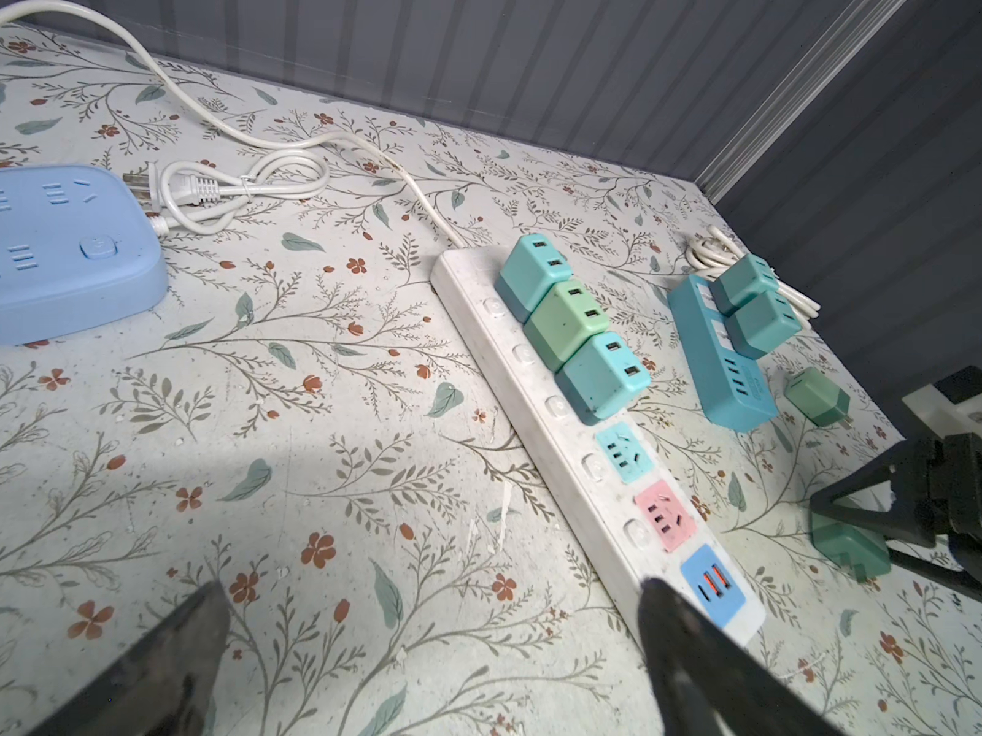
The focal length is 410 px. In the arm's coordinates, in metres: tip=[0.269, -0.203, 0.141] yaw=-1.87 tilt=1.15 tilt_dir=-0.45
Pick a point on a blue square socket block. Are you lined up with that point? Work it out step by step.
Blue square socket block: at (27, 249)
Spot straight below the gripper: (340, 660)
Offset right in the picture ≈ -0.187 m
Offset up in the picture ≈ 0.160 m
Picture right, in the arm's axes = (cos(yaw), sin(yaw)) = (cos(-1.87), sin(-1.87)) = (-0.295, -0.956)
Picture up, in the arm's axes = (-sin(yaw), cos(yaw)) = (0.956, -0.295)
Move = offset right × picture right + offset up × picture up = -0.187 × (-0.295, -0.956) + 0.160 × (0.956, -0.295) = (0.208, 0.132) m
New position = tip + move = (0.269, -0.203) + (0.208, 0.132) = (0.477, -0.071) m
Length of the move = √(0.208² + 0.132²) = 0.246 m
Lined up (within 0.02 m)? 0.246 ≥ 0.02, so no
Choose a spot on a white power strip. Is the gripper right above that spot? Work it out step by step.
White power strip: at (562, 446)
Spot straight below the gripper: (340, 660)
Offset right in the picture ≈ 0.121 m
Offset up in the picture ≈ 0.105 m
Picture right, in the arm's axes = (cos(yaw), sin(yaw)) = (cos(-1.87), sin(-1.87)) = (-0.295, -0.956)
Picture up, in the arm's axes = (-sin(yaw), cos(yaw)) = (0.956, -0.295)
Move = offset right × picture right + offset up × picture up = 0.121 × (-0.295, -0.956) + 0.105 × (0.956, -0.295) = (0.065, -0.147) m
New position = tip + move = (0.269, -0.203) + (0.065, -0.147) = (0.334, -0.350) m
Length of the move = √(0.065² + (-0.147)²) = 0.161 m
Lined up (within 0.02 m)? 0.161 ≥ 0.02, so no
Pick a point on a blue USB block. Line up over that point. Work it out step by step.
Blue USB block: at (712, 583)
Spot straight below the gripper: (340, 660)
Offset right in the picture ≈ 0.211 m
Offset up in the picture ≈ 0.037 m
Picture right, in the arm's axes = (cos(yaw), sin(yaw)) = (cos(-1.87), sin(-1.87)) = (-0.295, -0.956)
Picture up, in the arm's axes = (-sin(yaw), cos(yaw)) = (0.956, -0.295)
Move = offset right × picture right + offset up × picture up = 0.211 × (-0.295, -0.956) + 0.037 × (0.956, -0.295) = (-0.027, -0.213) m
New position = tip + move = (0.269, -0.203) + (-0.027, -0.213) = (0.242, -0.416) m
Length of the move = √((-0.027)² + (-0.213)²) = 0.215 m
Lined up before moving (within 0.02 m)? 0.215 ≥ 0.02, so no
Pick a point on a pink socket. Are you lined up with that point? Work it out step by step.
Pink socket: at (665, 516)
Spot straight below the gripper: (340, 660)
Offset right in the picture ≈ 0.190 m
Offset up in the picture ≈ 0.072 m
Picture right, in the arm's axes = (cos(yaw), sin(yaw)) = (cos(-1.87), sin(-1.87)) = (-0.295, -0.956)
Picture up, in the arm's axes = (-sin(yaw), cos(yaw)) = (0.956, -0.295)
Move = offset right × picture right + offset up × picture up = 0.190 × (-0.295, -0.956) + 0.072 × (0.956, -0.295) = (0.013, -0.203) m
New position = tip + move = (0.269, -0.203) + (0.013, -0.203) = (0.282, -0.406) m
Length of the move = √(0.013² + (-0.203)²) = 0.203 m
Lined up (within 0.02 m)? 0.203 ≥ 0.02, so no
